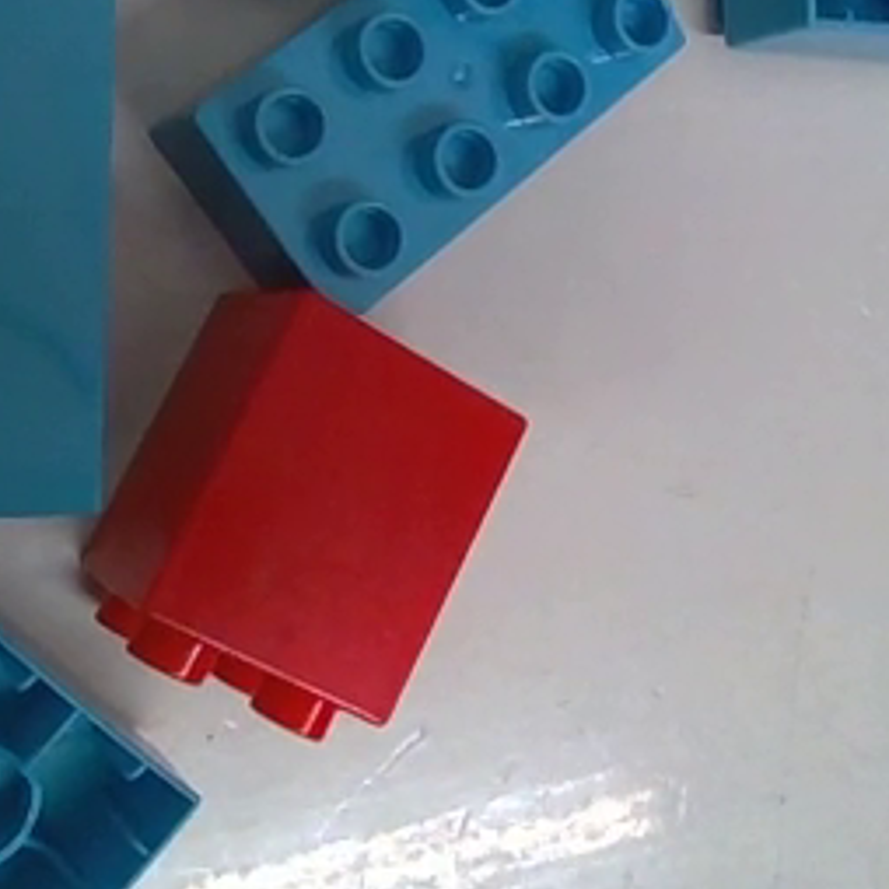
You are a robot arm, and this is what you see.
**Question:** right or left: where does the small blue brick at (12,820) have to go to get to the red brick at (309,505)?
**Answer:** right

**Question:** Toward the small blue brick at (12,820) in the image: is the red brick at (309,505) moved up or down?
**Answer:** down

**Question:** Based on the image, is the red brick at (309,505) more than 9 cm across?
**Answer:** no

